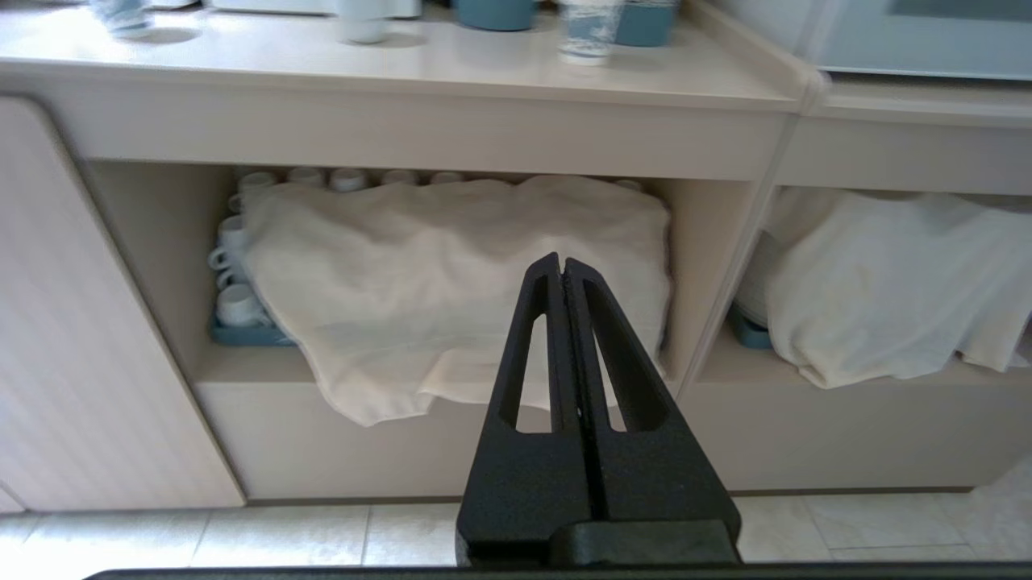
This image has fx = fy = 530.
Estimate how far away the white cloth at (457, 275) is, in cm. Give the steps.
Real size ≈ 36.9 cm
Edge pixels: (455, 184), (461, 401)
Size in the image = √((461 − 455)² + (401 − 184)²) = 217 px
Distance from the camera = focal length × real size ÷ size in the image = 530 × 36.9 ÷ 217 = 90.1 cm
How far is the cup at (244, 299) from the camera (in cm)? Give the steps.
Real size ≈ 7.2 cm
Edge pixels: (244, 283), (244, 326)
Size in the image = 326 − 283 = 43 px
Distance from the camera = focal length × real size ÷ size in the image = 530 × 7.2 ÷ 43 = 88.7 cm
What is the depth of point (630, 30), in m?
0.71
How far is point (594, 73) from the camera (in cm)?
61.2
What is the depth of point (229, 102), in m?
0.55
